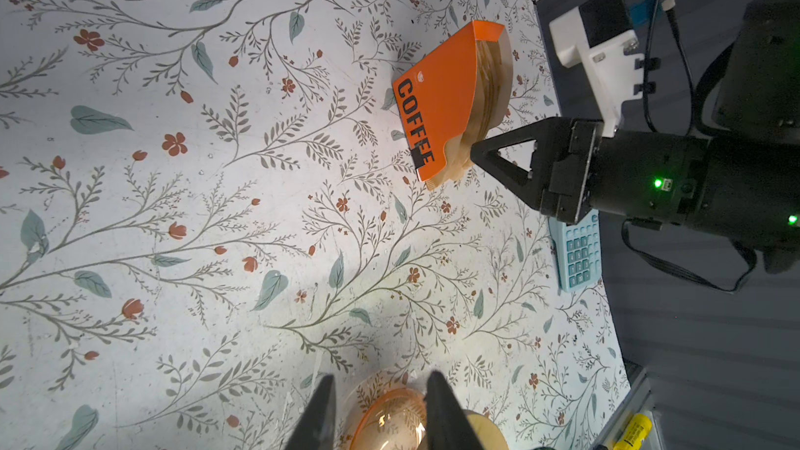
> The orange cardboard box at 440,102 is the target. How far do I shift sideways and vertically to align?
Move 6.3 centimeters to the right and 2.3 centimeters up.
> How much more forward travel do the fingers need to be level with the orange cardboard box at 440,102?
27.5 centimeters ahead.
